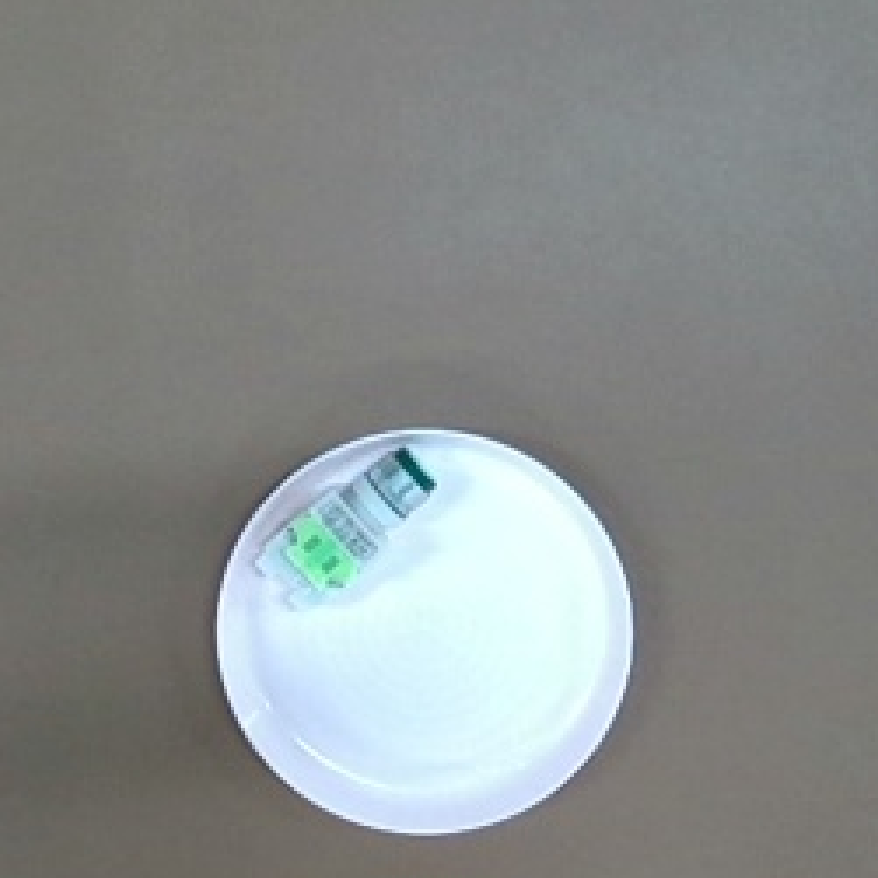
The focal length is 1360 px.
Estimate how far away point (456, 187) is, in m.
0.583
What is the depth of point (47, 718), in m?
0.630
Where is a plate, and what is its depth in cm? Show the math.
Pixel: (432, 701)
Edge pixels: (218, 633), (631, 633)
Span in pixels = 631 - 218 = 413 px
Physical span ~ 18.4 cm
Distance = focal length * physical span / span in pixels = 1360 * 18.4 / 413 = 60.6 cm
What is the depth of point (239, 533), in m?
0.613
